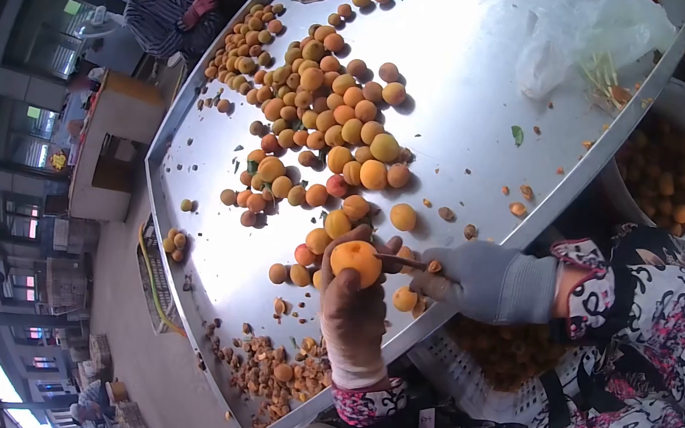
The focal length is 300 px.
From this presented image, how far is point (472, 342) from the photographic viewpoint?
24.67 inches

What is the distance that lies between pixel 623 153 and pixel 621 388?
0.459 m

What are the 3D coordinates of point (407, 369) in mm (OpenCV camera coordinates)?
(124, 319, 551)

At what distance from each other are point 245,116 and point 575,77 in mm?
716

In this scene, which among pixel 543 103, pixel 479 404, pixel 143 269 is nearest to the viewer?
pixel 543 103

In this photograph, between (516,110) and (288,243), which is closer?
(516,110)

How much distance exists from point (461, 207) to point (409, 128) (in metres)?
0.157

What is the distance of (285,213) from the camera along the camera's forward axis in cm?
58.8

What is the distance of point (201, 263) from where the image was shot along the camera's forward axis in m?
0.735

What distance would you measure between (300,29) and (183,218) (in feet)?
2.035

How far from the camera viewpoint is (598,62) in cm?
28.0

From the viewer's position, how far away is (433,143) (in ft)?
1.418

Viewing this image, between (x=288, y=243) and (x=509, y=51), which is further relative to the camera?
(x=288, y=243)

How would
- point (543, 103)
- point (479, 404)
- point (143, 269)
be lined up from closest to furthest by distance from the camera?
point (543, 103), point (479, 404), point (143, 269)

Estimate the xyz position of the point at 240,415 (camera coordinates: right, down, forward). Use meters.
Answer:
(-0.265, 0.464, 0.573)

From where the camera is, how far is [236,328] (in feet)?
2.038

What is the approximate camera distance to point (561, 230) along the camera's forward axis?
0.407 meters

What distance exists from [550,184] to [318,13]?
0.665 m

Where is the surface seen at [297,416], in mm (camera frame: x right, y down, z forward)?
(-96, 350, 444)

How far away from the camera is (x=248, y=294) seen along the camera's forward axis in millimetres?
610

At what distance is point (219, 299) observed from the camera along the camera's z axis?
66.5 cm

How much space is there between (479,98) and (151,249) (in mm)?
1707
